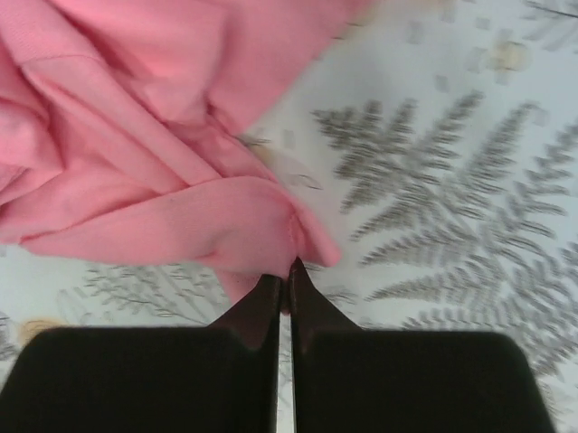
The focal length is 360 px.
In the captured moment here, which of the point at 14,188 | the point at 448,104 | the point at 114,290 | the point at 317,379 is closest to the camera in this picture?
the point at 317,379

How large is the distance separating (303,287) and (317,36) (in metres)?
0.080

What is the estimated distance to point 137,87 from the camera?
12.4 centimetres

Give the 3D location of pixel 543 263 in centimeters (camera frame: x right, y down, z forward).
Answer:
(10.0, 1.9, 13.8)

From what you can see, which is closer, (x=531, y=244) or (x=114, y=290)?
(x=531, y=244)

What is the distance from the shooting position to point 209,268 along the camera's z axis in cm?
15.9

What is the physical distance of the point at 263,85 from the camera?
123 mm

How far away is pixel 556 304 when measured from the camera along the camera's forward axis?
0.145m

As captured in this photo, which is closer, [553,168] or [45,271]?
[553,168]

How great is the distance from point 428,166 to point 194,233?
91 mm

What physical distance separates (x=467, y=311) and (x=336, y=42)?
121 millimetres

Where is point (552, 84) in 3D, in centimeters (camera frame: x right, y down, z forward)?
(8.4, -4.2, 11.2)

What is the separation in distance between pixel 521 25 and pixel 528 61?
1.1 cm

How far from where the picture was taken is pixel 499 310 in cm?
14.9

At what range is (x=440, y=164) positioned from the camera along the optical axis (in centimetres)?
12.7

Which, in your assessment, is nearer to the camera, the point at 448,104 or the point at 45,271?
the point at 448,104

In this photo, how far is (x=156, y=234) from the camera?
13.9 centimetres

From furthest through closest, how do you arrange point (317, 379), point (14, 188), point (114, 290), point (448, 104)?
point (114, 290) > point (14, 188) > point (448, 104) > point (317, 379)

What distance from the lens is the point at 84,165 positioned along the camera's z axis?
0.448ft

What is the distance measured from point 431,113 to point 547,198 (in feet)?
0.178

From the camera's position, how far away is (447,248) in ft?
0.461

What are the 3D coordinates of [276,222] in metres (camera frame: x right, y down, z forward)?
(-0.005, 0.002, 0.138)

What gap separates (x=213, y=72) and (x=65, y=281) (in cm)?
12.9
